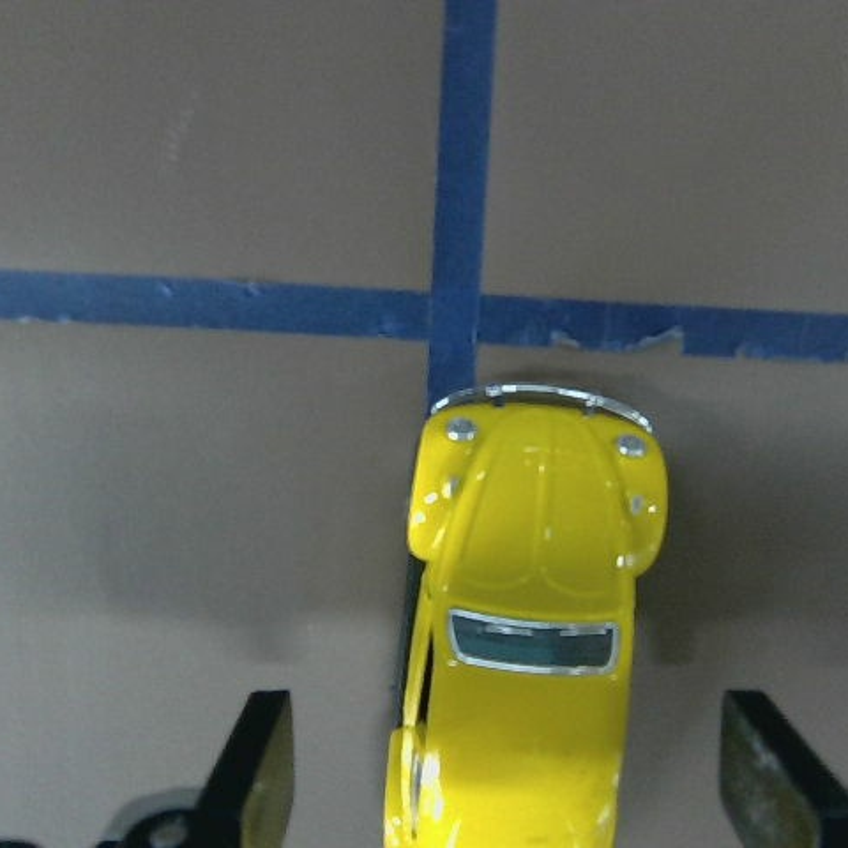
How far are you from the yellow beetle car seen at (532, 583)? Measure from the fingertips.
~1.6 inches

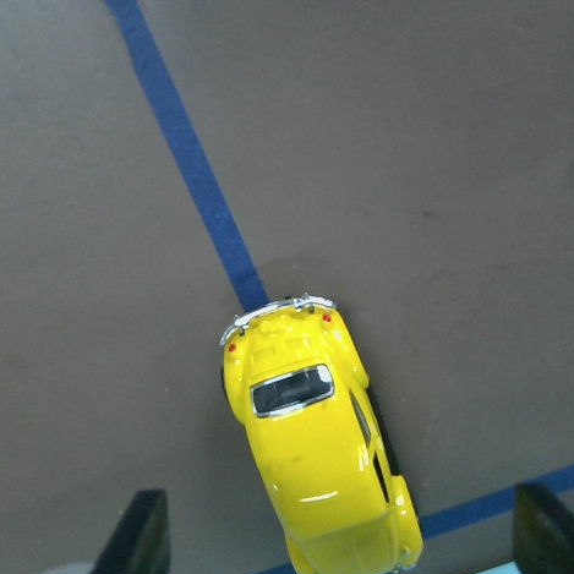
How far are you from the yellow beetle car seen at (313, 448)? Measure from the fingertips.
~0.7 inches

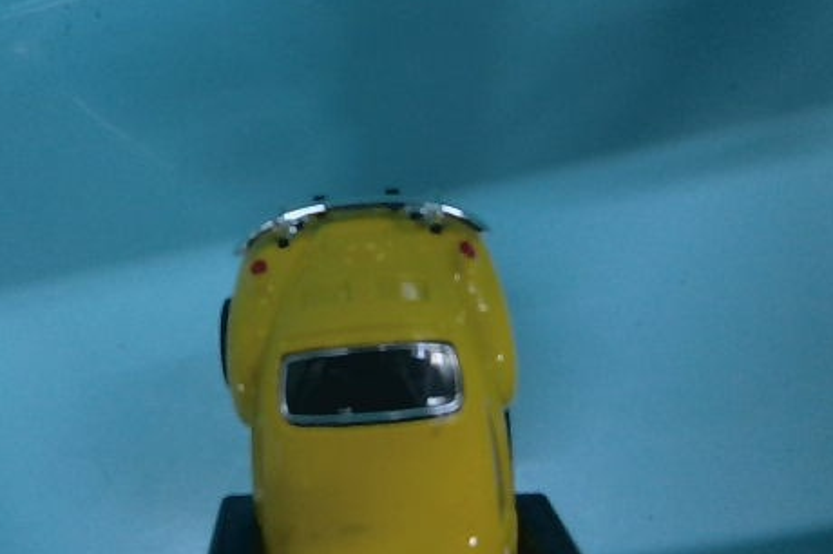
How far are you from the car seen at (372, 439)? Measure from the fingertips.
~1.8 inches

